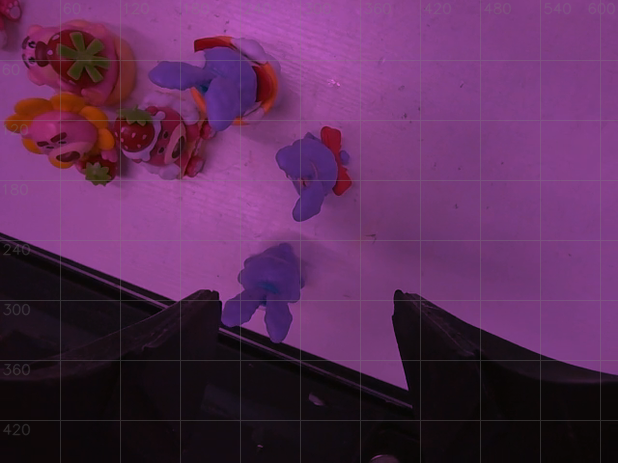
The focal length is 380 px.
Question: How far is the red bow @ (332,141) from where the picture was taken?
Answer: 23.5 centimeters.

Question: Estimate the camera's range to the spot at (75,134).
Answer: 22.7 centimeters.

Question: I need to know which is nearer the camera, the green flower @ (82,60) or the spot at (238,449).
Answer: The green flower @ (82,60).

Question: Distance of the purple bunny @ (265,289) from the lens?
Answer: 22.0 centimeters.

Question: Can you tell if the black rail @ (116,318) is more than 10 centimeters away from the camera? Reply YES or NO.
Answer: YES.

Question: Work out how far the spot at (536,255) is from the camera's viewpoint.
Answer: 26.4 centimeters.

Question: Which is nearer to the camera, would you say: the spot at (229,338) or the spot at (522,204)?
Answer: The spot at (522,204).

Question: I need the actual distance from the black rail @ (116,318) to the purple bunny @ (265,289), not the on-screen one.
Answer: 16.2 centimeters.

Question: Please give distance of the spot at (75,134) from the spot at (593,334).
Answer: 37.5 centimeters.

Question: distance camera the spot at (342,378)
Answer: 30.3 centimeters.

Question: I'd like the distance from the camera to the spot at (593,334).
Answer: 27.3 centimeters.

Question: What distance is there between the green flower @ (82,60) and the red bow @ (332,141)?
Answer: 14.9 centimeters.

